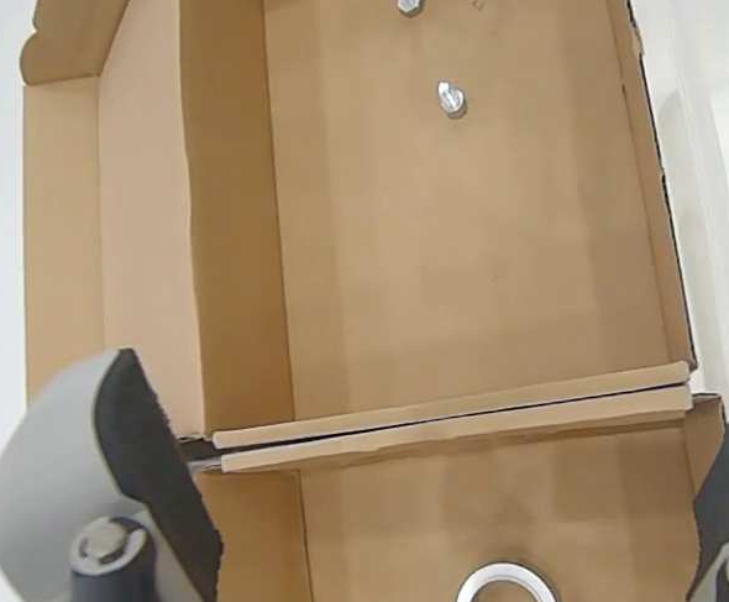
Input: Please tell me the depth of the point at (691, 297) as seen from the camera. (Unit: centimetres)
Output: 26 cm.
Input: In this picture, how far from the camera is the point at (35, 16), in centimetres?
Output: 47 cm.
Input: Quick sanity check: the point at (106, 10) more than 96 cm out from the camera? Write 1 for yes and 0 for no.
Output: 0
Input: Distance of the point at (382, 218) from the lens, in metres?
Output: 0.34 m.
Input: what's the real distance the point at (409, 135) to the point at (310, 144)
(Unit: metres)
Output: 0.06 m.
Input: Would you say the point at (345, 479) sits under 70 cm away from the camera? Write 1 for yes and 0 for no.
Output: 1
